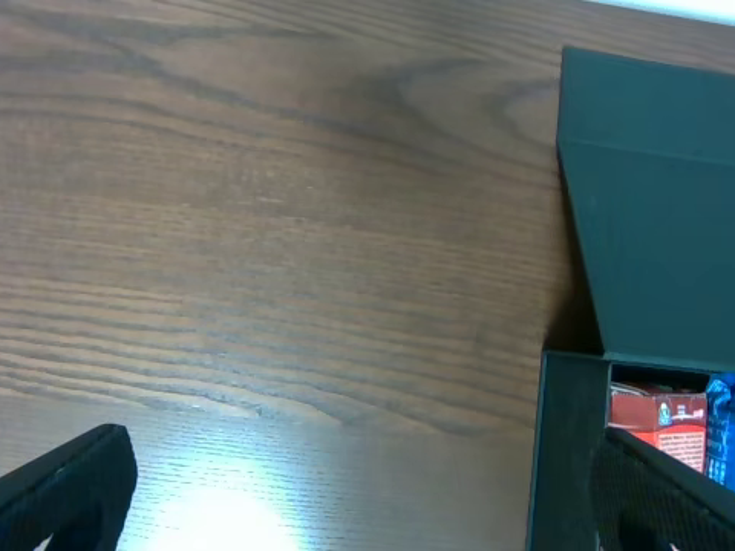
Distance of point x=406, y=143 from the lens? 38.1 cm.
what depth is point x=375, y=424 at 36.0 cm.
How much distance separates the camera from point x=709, y=156? 40.6 cm.
